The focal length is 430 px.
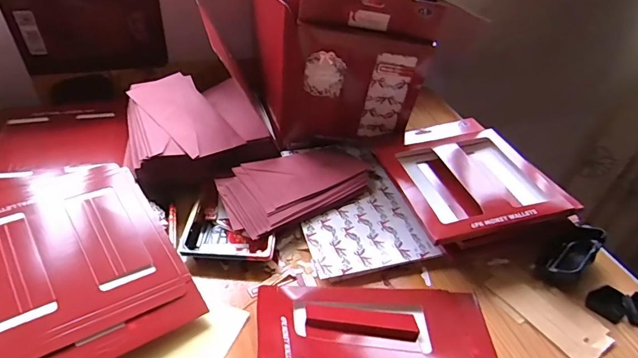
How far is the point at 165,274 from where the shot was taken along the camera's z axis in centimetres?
47.8

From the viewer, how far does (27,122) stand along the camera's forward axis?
2.160 ft

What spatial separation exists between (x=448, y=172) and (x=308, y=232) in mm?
212

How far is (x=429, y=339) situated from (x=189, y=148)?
0.379 m

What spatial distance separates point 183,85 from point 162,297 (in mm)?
354

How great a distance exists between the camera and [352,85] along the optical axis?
0.676 m

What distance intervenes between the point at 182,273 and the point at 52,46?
50.6cm

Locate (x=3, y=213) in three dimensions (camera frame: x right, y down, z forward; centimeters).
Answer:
(-36.4, 3.9, 49.5)

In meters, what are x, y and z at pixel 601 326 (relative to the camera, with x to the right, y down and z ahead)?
(0.320, 0.167, 0.487)

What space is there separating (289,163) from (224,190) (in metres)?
0.111

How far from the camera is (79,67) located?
0.767 m

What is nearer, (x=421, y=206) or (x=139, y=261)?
(x=139, y=261)

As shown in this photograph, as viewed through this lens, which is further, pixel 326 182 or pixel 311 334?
pixel 326 182

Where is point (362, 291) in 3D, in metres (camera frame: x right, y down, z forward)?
(0.050, 0.131, 0.503)

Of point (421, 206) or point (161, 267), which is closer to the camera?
point (161, 267)

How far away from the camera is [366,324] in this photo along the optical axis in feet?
1.510

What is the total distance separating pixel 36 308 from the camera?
418 mm

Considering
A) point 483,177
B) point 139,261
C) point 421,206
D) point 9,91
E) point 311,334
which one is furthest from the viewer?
point 9,91

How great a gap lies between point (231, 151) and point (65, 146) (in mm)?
263

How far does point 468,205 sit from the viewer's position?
570 millimetres

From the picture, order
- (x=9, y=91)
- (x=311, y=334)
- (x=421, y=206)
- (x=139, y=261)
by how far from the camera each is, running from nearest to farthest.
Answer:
1. (x=311, y=334)
2. (x=139, y=261)
3. (x=421, y=206)
4. (x=9, y=91)

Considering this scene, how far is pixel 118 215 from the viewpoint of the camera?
520 mm

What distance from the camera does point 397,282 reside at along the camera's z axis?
52.3cm
